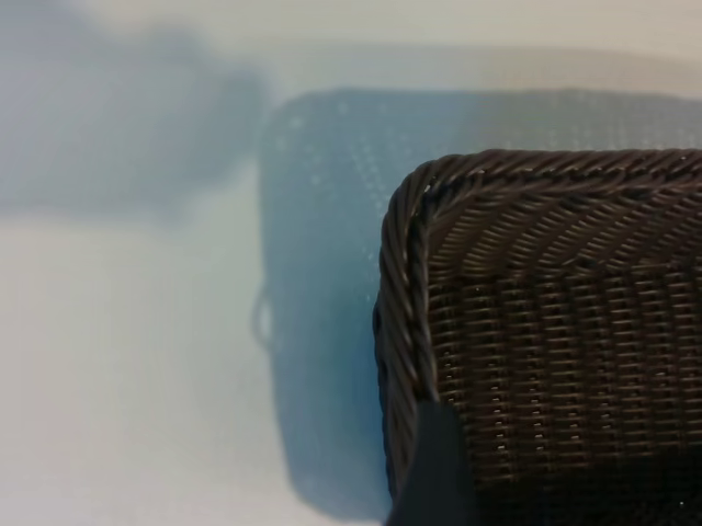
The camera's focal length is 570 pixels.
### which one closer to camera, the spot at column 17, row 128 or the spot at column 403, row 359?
the spot at column 403, row 359

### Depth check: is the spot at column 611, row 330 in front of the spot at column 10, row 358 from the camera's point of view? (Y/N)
N

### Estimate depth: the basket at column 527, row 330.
Depth: 0.387 m.

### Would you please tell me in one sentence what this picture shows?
The picture shows part of an empty-looking dark brown woven basket on a pale surface, seen from above, with bluish shadows beside it.

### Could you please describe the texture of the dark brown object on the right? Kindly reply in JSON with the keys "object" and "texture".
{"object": "dark brown basket", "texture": "woven"}

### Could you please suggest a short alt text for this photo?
Dark woven basket on a pale surface

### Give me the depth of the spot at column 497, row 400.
Depth: 0.374 m.

